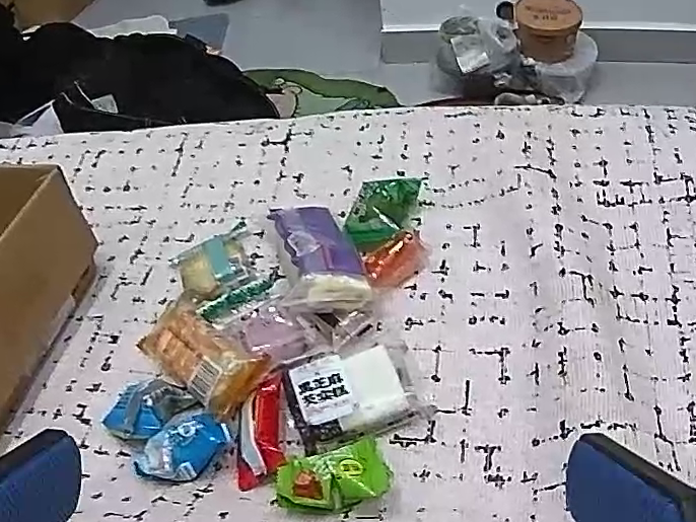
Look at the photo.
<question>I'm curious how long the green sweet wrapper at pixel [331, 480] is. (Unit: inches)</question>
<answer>2.3 inches</answer>
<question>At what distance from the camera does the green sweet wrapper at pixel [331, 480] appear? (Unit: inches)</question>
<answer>14.8 inches</answer>
